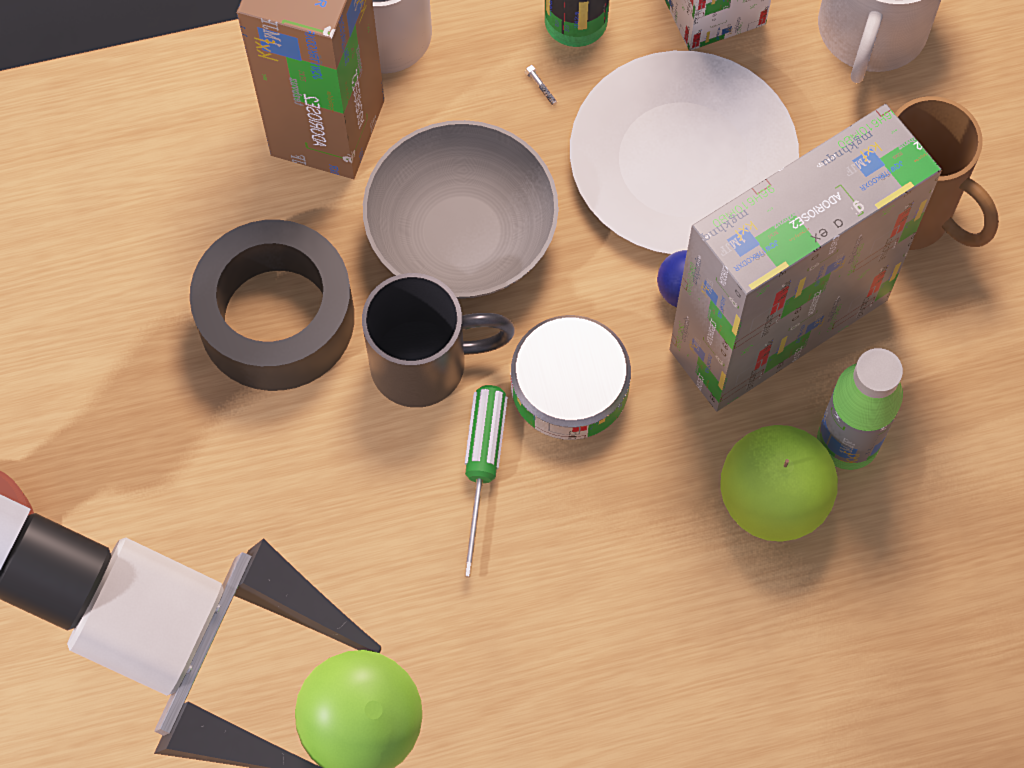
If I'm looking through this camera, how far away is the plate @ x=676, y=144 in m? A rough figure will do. In this image, the depth of the plate @ x=676, y=144 is roughly 1.6 m.
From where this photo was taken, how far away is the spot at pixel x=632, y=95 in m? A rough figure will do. The range from the camera to the spot at pixel x=632, y=95 is 1.6 m.
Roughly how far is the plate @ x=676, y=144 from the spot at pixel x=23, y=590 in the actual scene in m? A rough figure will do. Measured in 3D, the distance from the plate @ x=676, y=144 to the spot at pixel x=23, y=590 is 0.7 m.
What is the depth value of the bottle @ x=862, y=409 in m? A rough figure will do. The distance between the camera and the bottle @ x=862, y=409 comes out to 1.4 m.
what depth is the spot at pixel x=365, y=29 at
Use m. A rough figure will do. The depth of the spot at pixel x=365, y=29 is 1.5 m.
